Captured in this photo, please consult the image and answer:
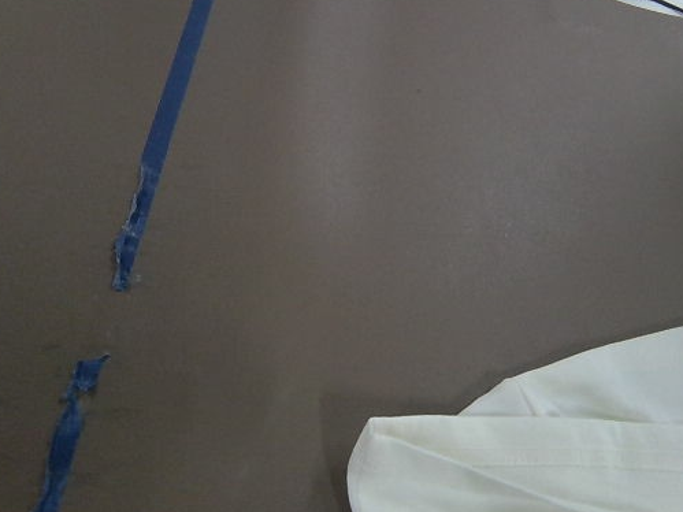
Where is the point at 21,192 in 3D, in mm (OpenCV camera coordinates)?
(-134, -27, 275)

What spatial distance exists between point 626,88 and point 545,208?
0.374 feet

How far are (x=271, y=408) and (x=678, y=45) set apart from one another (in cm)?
35.0

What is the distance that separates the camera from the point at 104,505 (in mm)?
232

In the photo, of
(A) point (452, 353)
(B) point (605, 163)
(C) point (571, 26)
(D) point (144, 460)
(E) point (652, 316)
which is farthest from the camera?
(C) point (571, 26)

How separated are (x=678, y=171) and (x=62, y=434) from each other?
33.8 centimetres

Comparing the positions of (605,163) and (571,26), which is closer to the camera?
(605,163)

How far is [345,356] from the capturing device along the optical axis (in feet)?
0.89

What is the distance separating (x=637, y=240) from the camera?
33.0 cm

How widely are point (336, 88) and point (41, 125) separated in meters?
0.14

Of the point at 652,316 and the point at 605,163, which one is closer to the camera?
the point at 652,316

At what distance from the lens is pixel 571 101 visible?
362 mm

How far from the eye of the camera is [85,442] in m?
0.24

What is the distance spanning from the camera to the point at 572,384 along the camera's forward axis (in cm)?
28.5

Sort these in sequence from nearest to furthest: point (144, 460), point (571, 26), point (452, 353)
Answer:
point (144, 460), point (452, 353), point (571, 26)

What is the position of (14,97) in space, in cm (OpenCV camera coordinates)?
(-14.7, -7.1, 29.2)

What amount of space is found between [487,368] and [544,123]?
150 millimetres

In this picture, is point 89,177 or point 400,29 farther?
point 400,29

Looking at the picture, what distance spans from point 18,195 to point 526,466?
0.24 metres

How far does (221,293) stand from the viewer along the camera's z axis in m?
0.27

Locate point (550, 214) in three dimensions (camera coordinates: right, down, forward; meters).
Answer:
(0.109, -0.022, 0.326)

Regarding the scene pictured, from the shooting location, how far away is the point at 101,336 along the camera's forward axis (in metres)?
0.26

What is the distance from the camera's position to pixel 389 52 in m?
0.35
